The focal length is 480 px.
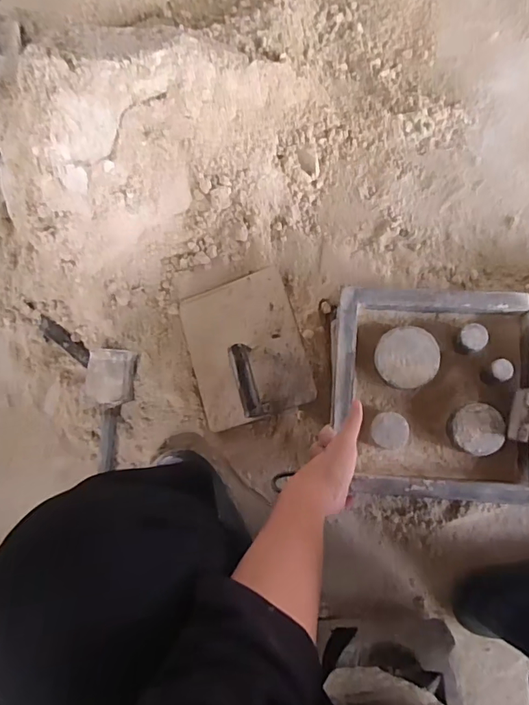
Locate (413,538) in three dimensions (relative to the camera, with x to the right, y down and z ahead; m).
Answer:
(0.203, 0.254, 0.635)

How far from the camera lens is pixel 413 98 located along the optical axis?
717 millimetres

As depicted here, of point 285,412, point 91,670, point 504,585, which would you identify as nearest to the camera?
point 91,670

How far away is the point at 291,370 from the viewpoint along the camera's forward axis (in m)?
0.672

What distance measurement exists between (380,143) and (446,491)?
0.512 meters

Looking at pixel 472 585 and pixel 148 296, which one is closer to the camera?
pixel 472 585

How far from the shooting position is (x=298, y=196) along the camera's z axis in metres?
0.718

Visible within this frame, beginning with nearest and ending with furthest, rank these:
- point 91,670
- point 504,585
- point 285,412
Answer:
point 91,670 < point 504,585 < point 285,412

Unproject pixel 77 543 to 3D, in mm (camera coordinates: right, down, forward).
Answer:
(-119, 123, 306)

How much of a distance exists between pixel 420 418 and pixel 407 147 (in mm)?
414

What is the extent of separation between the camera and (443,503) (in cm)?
63.3

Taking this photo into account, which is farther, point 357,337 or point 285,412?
point 285,412

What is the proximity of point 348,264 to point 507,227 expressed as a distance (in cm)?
23.5

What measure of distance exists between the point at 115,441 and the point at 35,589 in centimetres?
41.2

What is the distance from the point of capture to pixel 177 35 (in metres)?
0.645

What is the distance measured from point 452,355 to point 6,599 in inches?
19.85

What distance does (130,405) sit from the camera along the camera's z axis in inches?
27.33

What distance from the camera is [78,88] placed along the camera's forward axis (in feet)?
1.921

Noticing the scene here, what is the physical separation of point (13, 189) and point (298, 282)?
405mm

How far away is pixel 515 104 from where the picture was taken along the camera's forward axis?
0.697 m

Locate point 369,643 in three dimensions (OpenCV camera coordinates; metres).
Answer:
(0.128, 0.352, 0.564)

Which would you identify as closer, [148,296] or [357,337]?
[357,337]

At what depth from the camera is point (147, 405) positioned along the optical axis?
693mm
